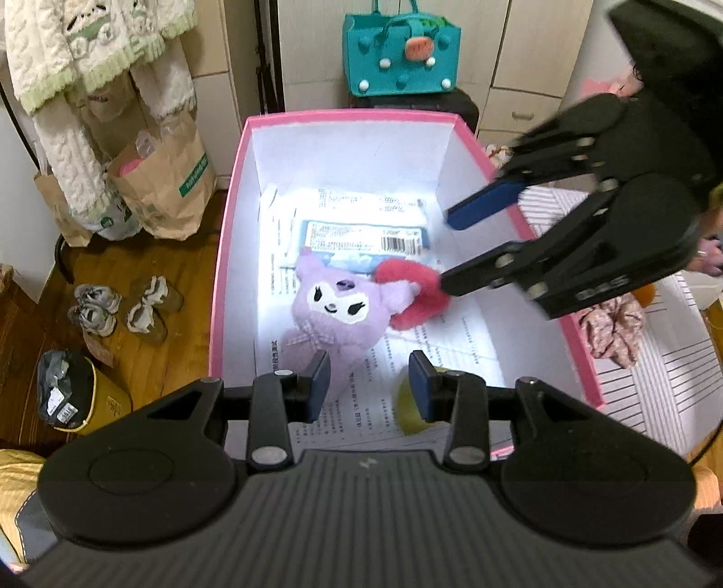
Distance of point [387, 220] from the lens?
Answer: Around 33.2 centimetres.
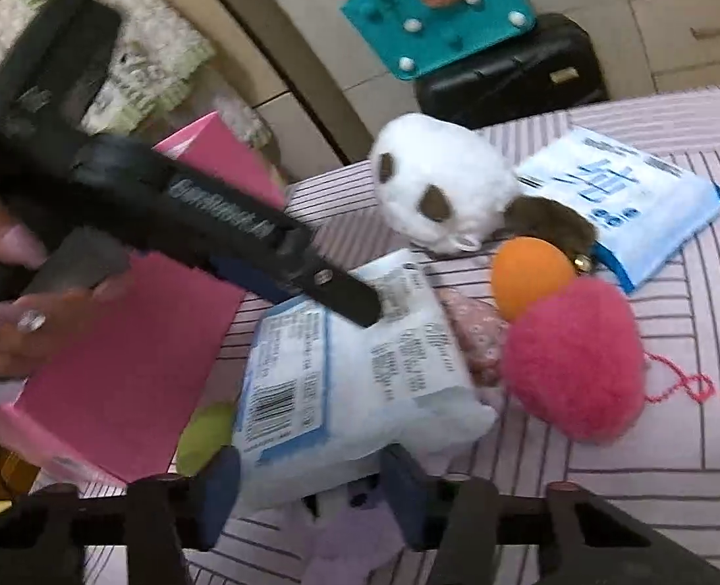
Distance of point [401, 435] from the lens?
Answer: Around 15.0 centimetres.
